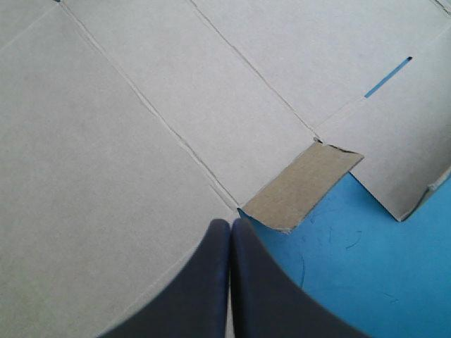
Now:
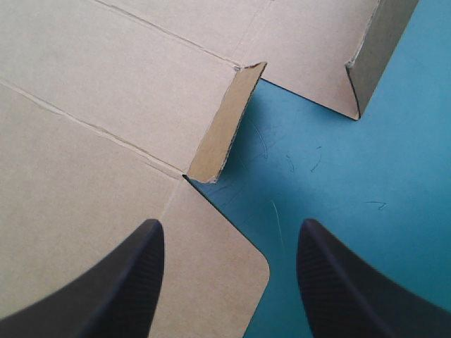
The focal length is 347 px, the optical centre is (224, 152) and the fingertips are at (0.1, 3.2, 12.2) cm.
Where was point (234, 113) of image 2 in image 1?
[319, 183]
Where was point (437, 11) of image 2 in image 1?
out of view
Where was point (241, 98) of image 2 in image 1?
[328, 174]
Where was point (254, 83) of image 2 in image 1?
[347, 167]
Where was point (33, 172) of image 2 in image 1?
[112, 153]
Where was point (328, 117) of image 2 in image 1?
[375, 209]
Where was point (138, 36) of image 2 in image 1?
[245, 79]
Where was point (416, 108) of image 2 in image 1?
[449, 231]
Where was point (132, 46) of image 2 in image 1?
[236, 85]
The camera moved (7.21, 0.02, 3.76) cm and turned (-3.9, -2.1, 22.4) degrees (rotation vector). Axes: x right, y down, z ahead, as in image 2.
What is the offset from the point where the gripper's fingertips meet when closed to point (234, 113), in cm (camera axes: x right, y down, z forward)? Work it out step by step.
Match in image 1: (319, 183)
Lens distortion: small
Without the rotation = (319, 183) rotated by (3.9, 2.1, -22.4) degrees = (333, 119)
Disparity in x = 333 - 234 = 99 px
Pixels from centre = 333 - 224 = 109 px
Depth = (focal length * move right - pixels from centre * move ahead) / disparity = (347 * 7.21 - 109 * 3.76) / 99 = (2501.87 - 409.84) / 99 = 2092.03 / 99 = 21.1 cm
Right of the camera = (x - centre x) * depth / focal length = (234 - 224) * 21.1 / 347 = 0.6 cm
Down from the camera = (y - centre y) * depth / focal length = (113 - 152) * 21.1 / 347 = -2.4 cm
From the fingertips = (right, down, depth) - fingertips = (0.6, -2.4, 21.1) - (0.1, 3.2, 12.2) = (0.5, -5.6, 8.9) cm
Between the fingers? no
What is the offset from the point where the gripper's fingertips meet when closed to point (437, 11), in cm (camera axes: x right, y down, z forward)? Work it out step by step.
Match in image 1: out of view, so can't triangulate
Depth by eye ~ 26.8 cm
Right of the camera ~ 16.2 cm
Down from the camera ~ -10.8 cm
From the fingertips = (right, down, depth) - fingertips = (16.2, -10.8, 26.8) - (0.1, 3.2, 12.2) = (16.1, -14.0, 14.6) cm
Between the fingers? no
